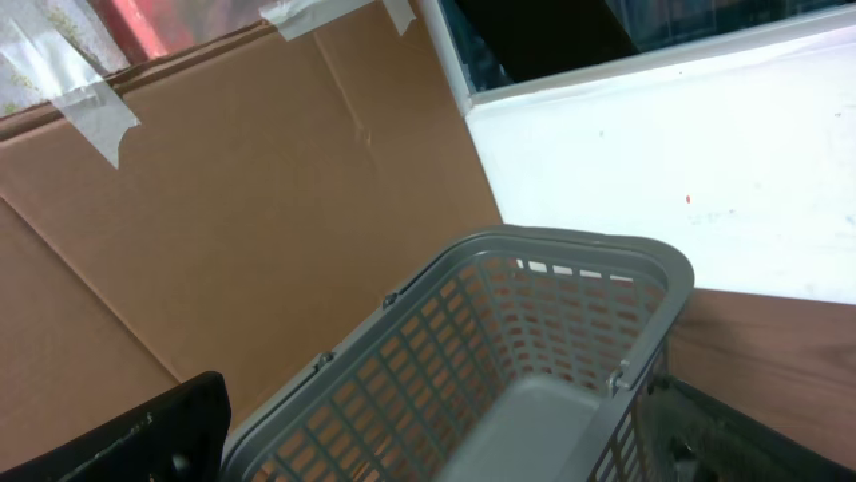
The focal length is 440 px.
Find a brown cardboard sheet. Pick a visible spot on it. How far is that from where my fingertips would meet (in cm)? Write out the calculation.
Where the fingertips would meet: pixel (426, 395), depth ~ 9.5 cm
Brown cardboard sheet: pixel (296, 185), depth ~ 56.9 cm
Forward = object depth - fingertip depth = 56.9 - 9.5 = 47.4 cm
Right of the fingertips ~ -17.6 cm
Down from the fingertips ~ -10.8 cm
Straight-line distance = sqrt(forward**2 + right**2 + down**2) = sqrt(47.4**2 + (-17.6)**2 + (-10.8)**2) = 51.7 cm
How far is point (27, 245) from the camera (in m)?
0.389
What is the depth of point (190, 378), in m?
0.492
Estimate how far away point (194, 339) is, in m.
0.493
